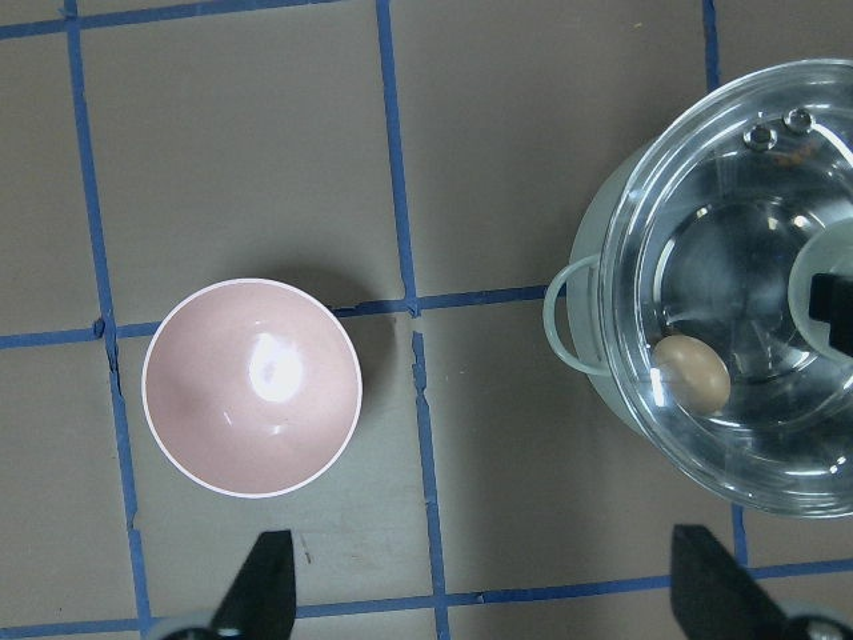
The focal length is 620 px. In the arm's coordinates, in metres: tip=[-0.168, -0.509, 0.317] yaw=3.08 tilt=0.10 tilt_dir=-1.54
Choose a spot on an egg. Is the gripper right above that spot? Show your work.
Egg: pixel (695, 374)
Spot straight below the gripper: (453, 391)
Gap right in the picture: about 0.152 m
Gap up in the picture: about 0.019 m
Picture right, in the arm's axes = (cos(yaw), sin(yaw)) = (cos(3.08), sin(3.08)) = (-0.998, 0.062)
Picture up, in the arm's axes = (-sin(yaw), cos(yaw)) = (-0.062, -0.998)
Move = gap right * picture right + gap up * picture up = 0.152 * (-0.998, 0.062) + 0.019 * (-0.062, -0.998) = (-0.153, -0.010) m
New position = tip + move = (-0.168, -0.509) + (-0.153, -0.010) = (-0.321, -0.519) m
Distance to move = sqrt((-0.153)^2 + (-0.010)^2) = 0.153 m
Lined up (within 0.02 m)? 0.153 >= 0.02, so no
